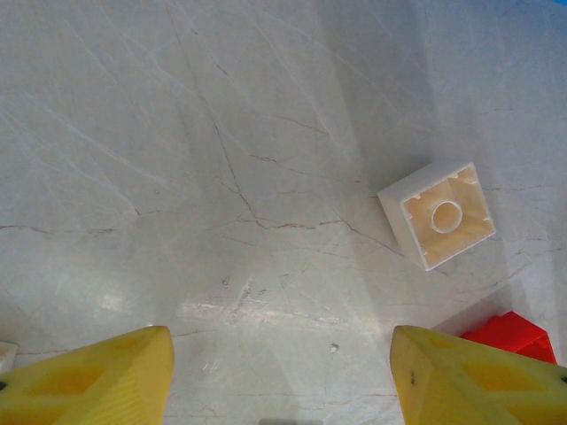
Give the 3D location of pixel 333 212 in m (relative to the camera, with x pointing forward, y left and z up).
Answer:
(0.146, -0.023, 0.000)

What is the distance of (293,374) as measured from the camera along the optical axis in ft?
0.526

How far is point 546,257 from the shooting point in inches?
6.67

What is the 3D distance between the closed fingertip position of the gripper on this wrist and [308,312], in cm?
6.4

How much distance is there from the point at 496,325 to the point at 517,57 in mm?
120

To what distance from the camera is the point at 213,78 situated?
12.7 centimetres

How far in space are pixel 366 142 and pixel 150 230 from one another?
0.093m

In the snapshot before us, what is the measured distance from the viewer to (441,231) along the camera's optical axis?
132 millimetres

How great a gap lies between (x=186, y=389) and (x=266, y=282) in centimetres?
6.0

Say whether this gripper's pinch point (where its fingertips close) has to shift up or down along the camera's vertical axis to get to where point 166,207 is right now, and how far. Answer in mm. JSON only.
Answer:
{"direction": "up", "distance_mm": 38}

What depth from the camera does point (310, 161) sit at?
0.139 meters

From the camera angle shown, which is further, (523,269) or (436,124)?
(523,269)

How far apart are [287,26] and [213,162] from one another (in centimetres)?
5.7

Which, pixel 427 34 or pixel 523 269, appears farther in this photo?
pixel 523 269

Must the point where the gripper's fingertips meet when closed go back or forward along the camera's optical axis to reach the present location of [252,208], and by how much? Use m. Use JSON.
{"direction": "forward", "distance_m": 0.047}

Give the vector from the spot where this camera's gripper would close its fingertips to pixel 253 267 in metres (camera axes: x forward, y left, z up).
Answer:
(0.053, 0.011, 0.013)

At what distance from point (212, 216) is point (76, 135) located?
0.056m

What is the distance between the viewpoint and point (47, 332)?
137 millimetres

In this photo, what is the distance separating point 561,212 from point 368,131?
10.7 centimetres

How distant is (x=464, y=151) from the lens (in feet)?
0.491

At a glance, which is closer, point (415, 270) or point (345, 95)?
point (345, 95)

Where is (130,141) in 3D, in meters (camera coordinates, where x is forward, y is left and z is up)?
(0.127, 0.054, 0.027)

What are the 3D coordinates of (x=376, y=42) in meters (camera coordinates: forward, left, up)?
(0.133, -0.038, 0.066)

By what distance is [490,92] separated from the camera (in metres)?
0.145

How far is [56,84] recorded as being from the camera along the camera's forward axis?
119 millimetres
